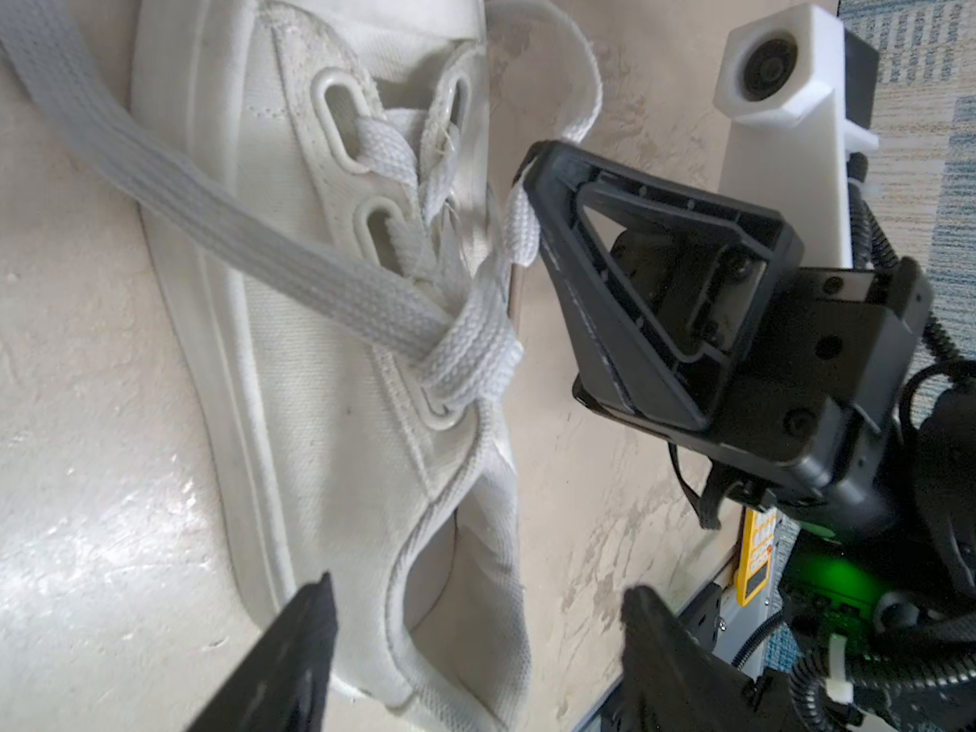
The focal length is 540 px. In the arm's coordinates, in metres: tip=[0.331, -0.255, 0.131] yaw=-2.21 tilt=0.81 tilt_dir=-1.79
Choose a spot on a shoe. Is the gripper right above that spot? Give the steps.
Shoe: pixel (310, 33)
Going straight down, the gripper lands at: (295, 488)
Offset right in the image ≈ 0.011 m
Offset up in the image ≈ 0.104 m
Image right, in the arm's axes = (cos(yaw), sin(yaw)) = (cos(-2.21), sin(-2.21)) = (-0.597, -0.803)
Image up, in the arm's axes = (-sin(yaw), cos(yaw)) = (0.803, -0.597)
Move = offset right × image right + offset up × image up = 0.011 × (-0.597, -0.803) + 0.104 × (0.803, -0.597) = (0.077, -0.071) m
Goal = tip + move = (0.331, -0.255) + (0.077, -0.071) = (0.408, -0.326) m
Distance to move = √(0.077² + (-0.071)²) = 0.105 m
Lined up (within 0.02 m)? 0.105 ≥ 0.02, so no
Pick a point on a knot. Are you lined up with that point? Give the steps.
Knot: pixel (467, 369)
Going straight down, the gripper lands at: (295, 488)
Offset right in the image ≈ 0.021 m
Offset up in the image ≈ 0.033 m
Image right, in the arm's axes = (cos(yaw), sin(yaw)) = (cos(-2.21), sin(-2.21)) = (-0.597, -0.803)
Image up, in the arm's axes = (-sin(yaw), cos(yaw)) = (0.803, -0.597)
Move = offset right × image right + offset up × image up = 0.021 × (-0.597, -0.803) + 0.033 × (0.803, -0.597) = (0.014, -0.037) m
Goal = tip + move = (0.331, -0.255) + (0.014, -0.037) = (0.345, -0.292) m
Distance to move = √(0.014² + (-0.037)²) = 0.040 m
Lined up (within 0.02 m)? 0.040 ≥ 0.02, so no
